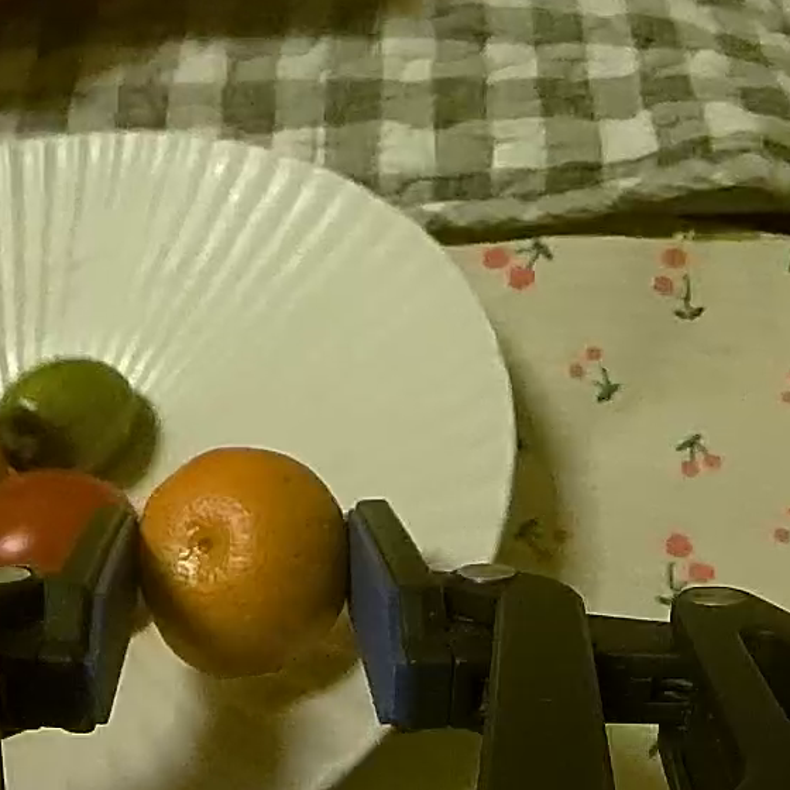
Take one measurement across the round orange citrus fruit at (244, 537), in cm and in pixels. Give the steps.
Actual size ≈ 3.0 cm
Opposite edges: (244, 447), (244, 675)
Size in pixels = 675 − 447 = 228 px
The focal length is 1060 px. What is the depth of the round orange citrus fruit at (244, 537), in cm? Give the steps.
Depth = focal length × actual size / size in pixels = 1060 × 3.0 / 228 = 13.9 cm
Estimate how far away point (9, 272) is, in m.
0.275
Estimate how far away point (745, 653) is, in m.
0.077
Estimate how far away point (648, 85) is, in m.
0.282
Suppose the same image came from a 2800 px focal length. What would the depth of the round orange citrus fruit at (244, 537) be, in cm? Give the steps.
Depth = focal length × actual size / size in pixels = 2800 × 3.0 / 228 = 36.8 cm
